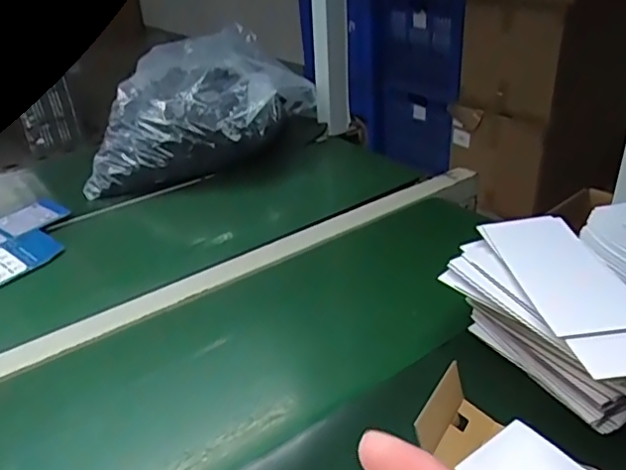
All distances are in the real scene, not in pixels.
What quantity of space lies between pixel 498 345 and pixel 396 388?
0.11 m

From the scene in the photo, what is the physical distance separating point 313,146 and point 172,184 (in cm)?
29.4

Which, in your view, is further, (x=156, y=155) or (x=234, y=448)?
(x=156, y=155)

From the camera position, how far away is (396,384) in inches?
20.18

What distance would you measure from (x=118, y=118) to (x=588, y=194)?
1010 millimetres

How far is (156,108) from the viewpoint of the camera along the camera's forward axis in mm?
869

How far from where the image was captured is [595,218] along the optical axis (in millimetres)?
566

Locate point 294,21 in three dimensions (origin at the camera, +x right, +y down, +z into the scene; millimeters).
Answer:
(-67, -785, 2114)

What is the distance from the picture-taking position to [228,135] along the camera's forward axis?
0.87m

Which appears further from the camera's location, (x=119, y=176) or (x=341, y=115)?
(x=341, y=115)

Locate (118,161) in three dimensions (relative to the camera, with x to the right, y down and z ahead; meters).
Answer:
(-0.297, -0.112, 0.876)

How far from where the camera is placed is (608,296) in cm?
45.9

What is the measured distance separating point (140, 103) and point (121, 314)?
374mm

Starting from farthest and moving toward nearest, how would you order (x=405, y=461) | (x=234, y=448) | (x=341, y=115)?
(x=341, y=115) → (x=234, y=448) → (x=405, y=461)

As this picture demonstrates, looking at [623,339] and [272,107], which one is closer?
[623,339]

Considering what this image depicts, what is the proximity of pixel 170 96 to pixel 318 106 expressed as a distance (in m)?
0.28

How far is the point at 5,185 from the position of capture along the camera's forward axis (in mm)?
947

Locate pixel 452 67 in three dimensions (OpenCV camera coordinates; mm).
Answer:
(488, -585, 2014)

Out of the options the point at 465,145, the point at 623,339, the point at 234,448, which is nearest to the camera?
the point at 623,339

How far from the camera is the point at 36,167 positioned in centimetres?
264.1

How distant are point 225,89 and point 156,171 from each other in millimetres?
171

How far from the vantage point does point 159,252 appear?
3.021ft

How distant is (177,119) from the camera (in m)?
0.86
